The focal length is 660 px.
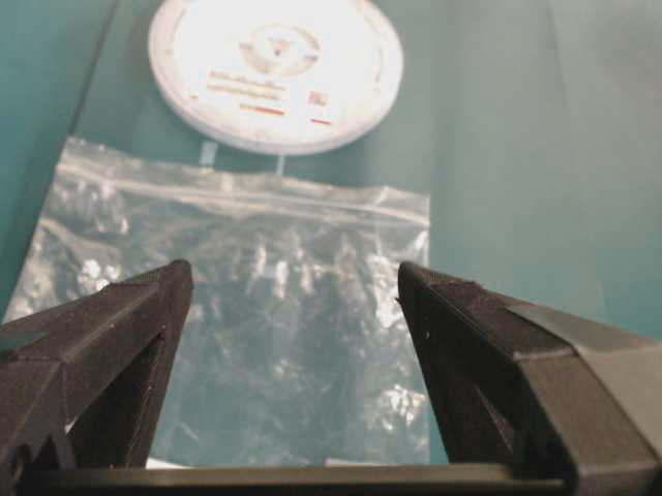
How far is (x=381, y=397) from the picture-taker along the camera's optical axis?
34.3cm

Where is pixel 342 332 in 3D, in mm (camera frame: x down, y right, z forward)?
(48, 13, 360)

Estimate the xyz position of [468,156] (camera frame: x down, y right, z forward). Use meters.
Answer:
(-0.058, 0.099, 0.438)

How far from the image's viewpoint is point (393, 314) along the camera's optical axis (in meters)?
0.369

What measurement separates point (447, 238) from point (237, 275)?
0.130 metres

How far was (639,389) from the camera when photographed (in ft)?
0.257

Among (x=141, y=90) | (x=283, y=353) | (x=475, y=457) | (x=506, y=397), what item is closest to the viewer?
(x=506, y=397)

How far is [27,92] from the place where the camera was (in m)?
0.419

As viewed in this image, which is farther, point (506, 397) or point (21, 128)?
point (21, 128)

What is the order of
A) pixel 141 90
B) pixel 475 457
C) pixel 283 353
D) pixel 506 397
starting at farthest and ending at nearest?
1. pixel 141 90
2. pixel 283 353
3. pixel 475 457
4. pixel 506 397

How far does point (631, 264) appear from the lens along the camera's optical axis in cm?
41.0

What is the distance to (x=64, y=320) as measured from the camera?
0.100m

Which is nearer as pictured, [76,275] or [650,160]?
[76,275]

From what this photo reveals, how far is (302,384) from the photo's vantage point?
13.46 inches

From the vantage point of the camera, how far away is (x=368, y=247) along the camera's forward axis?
0.390 m

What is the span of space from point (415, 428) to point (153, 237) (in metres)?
0.178

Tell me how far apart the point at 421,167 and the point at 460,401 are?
0.313 meters

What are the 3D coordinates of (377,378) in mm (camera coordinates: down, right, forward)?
(71, 31, 349)

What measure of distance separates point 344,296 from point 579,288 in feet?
0.474

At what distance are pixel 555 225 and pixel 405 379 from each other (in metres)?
0.150

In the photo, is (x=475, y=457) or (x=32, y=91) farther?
(x=32, y=91)

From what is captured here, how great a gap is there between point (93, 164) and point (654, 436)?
1.221 feet

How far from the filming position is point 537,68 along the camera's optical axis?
1.610 ft
